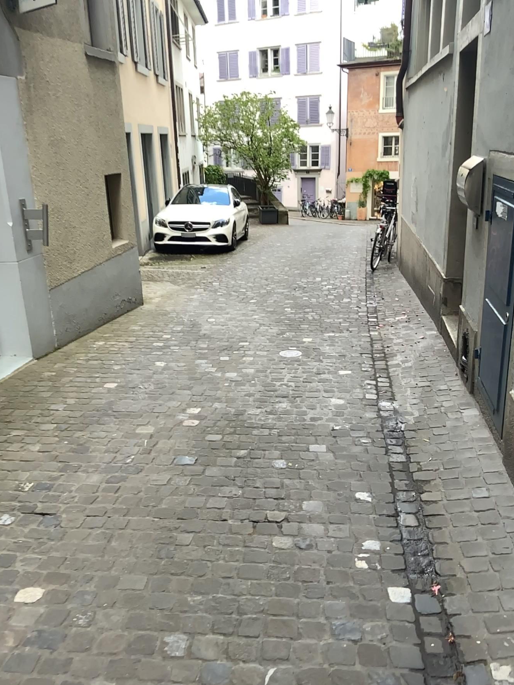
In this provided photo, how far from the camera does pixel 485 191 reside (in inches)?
132

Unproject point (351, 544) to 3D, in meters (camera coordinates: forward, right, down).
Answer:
(2.52, 0.39, 0.83)

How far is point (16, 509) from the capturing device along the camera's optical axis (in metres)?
2.81

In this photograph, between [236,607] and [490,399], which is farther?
[490,399]

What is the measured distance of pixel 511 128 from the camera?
2952 millimetres

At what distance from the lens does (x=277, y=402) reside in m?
4.06

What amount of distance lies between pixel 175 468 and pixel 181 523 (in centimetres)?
53

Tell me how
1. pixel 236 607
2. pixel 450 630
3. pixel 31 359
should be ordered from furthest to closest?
pixel 31 359 → pixel 236 607 → pixel 450 630

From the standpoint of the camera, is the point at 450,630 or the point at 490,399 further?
the point at 490,399

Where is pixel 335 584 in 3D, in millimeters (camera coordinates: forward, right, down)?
(2275, 289, 898)

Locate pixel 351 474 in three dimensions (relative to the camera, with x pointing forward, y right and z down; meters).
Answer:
(3.09, 0.48, 0.67)

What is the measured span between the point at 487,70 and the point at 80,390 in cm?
322

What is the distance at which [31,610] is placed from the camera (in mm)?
2160

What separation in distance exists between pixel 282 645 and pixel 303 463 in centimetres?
130

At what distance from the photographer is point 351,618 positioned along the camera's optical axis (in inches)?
82.6

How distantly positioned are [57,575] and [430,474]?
5.79 feet

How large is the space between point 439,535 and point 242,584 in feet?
2.78

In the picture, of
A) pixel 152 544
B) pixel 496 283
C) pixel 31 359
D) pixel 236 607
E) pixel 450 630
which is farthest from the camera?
pixel 31 359

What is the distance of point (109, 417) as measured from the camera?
3.86 metres

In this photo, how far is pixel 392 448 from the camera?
3.37 metres

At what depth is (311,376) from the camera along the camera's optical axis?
14.9 ft

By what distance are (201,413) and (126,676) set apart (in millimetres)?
2094
